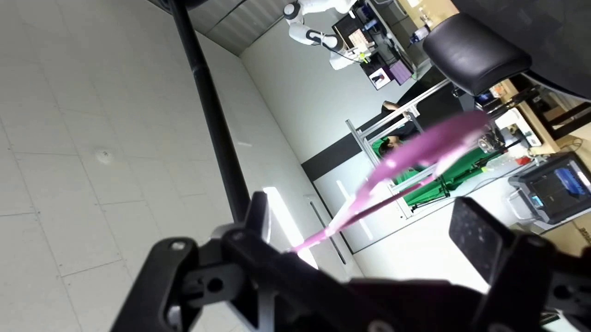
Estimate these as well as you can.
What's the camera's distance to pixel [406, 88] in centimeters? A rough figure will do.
About 434 centimeters.
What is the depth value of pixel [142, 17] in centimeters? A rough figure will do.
About 325 centimeters.
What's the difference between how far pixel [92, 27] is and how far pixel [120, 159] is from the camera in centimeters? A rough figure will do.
About 49 centimeters.
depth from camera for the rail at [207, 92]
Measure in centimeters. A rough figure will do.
About 41 centimeters.
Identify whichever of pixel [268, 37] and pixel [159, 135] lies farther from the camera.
Pixel [268, 37].
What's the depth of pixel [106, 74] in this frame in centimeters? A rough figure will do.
About 233 centimeters.
